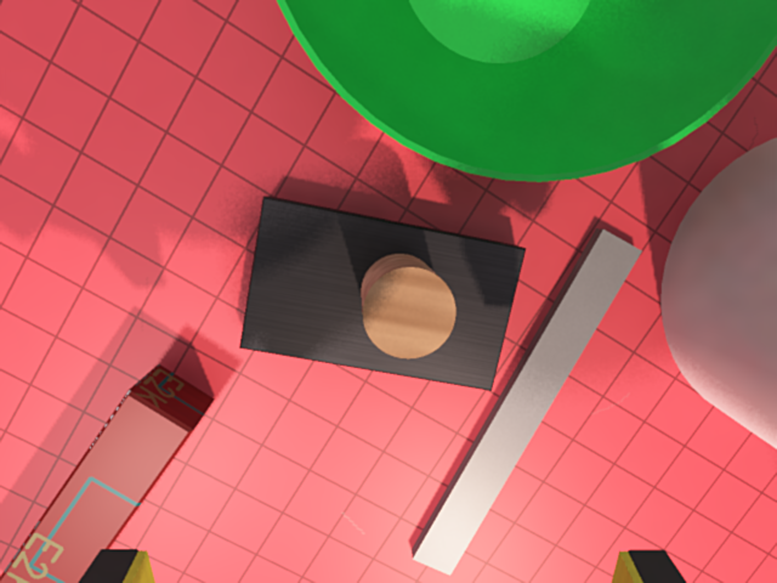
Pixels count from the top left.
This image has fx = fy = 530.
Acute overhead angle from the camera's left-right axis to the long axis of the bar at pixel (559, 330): 62°
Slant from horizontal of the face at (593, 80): 48°
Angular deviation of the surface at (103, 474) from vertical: 90°
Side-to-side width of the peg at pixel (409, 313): 0.7 inches
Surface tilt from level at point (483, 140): 51°
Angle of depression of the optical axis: 79°
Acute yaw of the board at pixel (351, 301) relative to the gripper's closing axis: 11°
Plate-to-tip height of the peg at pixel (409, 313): 0.9 inches
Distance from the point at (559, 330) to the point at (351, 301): 2.2 inches
